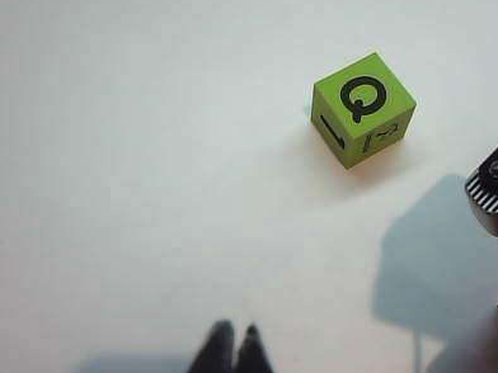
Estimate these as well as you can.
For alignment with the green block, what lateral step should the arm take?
Right 5.4 centimeters

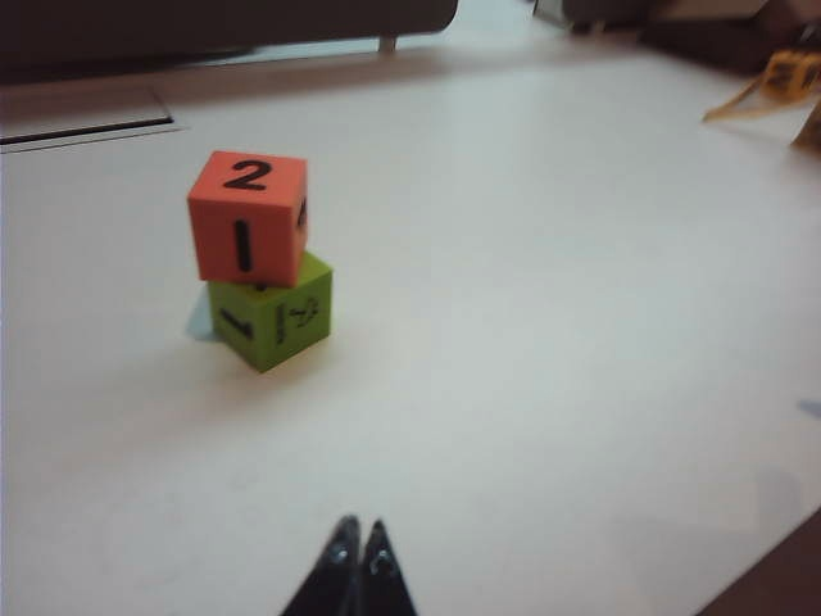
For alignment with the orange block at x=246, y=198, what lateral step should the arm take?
Left 7.9 centimeters

